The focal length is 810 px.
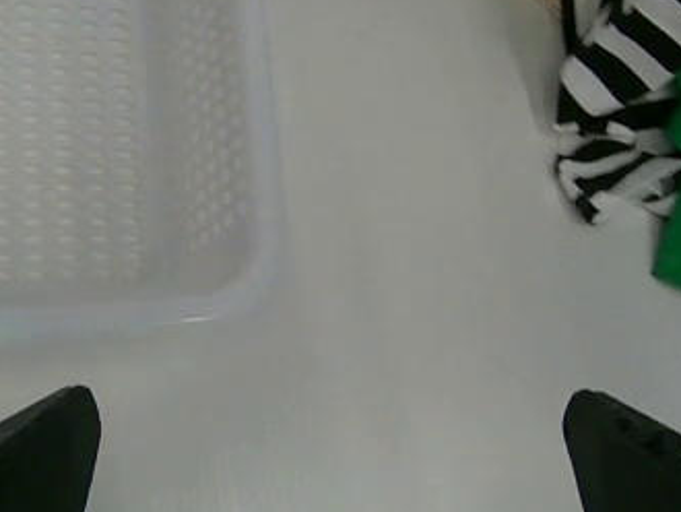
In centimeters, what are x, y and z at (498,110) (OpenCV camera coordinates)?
(10.3, -9.5, 53.1)

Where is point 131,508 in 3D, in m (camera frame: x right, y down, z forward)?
(-0.102, 0.123, 0.386)

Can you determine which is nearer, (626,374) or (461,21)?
(626,374)

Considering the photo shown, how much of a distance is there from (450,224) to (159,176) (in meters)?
0.176

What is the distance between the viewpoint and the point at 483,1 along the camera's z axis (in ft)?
1.822

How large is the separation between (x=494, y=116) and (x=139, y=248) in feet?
0.809

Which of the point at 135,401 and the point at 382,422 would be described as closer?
the point at 135,401

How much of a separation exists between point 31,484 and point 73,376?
0.297 metres

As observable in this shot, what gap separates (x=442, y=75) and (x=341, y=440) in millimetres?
245

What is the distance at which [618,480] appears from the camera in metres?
0.120

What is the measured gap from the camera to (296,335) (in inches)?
17.31

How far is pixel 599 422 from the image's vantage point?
12.9 centimetres

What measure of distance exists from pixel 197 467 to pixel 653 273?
0.323 metres

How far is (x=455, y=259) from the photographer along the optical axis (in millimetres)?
487

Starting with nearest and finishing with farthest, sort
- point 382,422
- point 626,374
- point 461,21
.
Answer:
point 382,422
point 626,374
point 461,21

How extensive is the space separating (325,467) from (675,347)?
10.00 inches

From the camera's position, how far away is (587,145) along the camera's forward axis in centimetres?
52.7

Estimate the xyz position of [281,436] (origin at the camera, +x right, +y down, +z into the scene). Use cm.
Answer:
(-3.1, 9.5, 42.0)

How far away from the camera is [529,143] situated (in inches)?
20.91

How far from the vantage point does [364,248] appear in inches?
18.46

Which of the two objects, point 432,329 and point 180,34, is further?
point 432,329

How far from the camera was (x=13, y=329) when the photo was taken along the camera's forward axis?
0.296 m

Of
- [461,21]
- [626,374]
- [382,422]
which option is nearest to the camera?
[382,422]
